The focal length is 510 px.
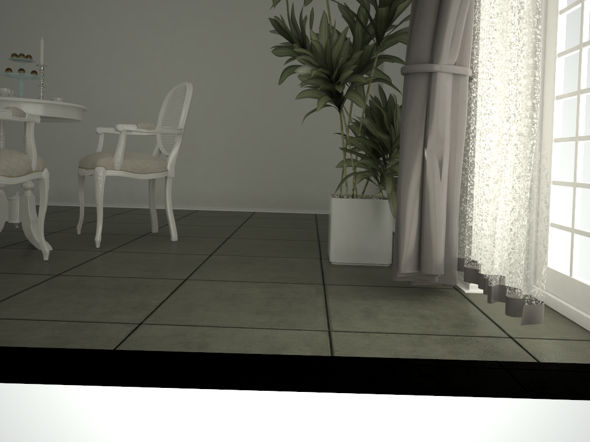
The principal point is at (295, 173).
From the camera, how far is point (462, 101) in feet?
6.77

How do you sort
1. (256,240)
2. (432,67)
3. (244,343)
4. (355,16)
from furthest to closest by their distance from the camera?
(256,240), (355,16), (432,67), (244,343)

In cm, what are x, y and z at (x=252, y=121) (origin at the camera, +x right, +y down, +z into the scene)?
(-44, -53, 522)

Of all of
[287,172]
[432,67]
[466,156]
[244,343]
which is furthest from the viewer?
[287,172]

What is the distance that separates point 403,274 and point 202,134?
3576mm

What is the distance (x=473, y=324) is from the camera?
176 cm

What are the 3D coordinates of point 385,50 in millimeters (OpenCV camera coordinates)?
(886, -1201, 5001)

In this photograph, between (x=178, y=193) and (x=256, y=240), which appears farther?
(x=178, y=193)

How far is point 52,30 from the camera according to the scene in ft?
17.2

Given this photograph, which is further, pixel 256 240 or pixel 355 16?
pixel 256 240

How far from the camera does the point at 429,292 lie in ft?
7.15

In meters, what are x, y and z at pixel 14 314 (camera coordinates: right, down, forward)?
(-0.95, 0.48, 1.72)

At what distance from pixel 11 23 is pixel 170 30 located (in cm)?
165

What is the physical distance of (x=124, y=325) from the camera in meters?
1.64

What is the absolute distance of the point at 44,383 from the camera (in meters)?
1.44

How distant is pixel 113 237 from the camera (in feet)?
11.0

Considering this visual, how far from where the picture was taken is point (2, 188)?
2900 millimetres

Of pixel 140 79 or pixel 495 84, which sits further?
pixel 140 79

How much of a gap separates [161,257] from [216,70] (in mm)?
2891

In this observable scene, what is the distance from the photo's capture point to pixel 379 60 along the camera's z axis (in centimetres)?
293

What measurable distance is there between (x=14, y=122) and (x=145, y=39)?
5.32 feet

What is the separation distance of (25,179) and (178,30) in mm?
3195

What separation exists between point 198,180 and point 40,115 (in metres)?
2.60
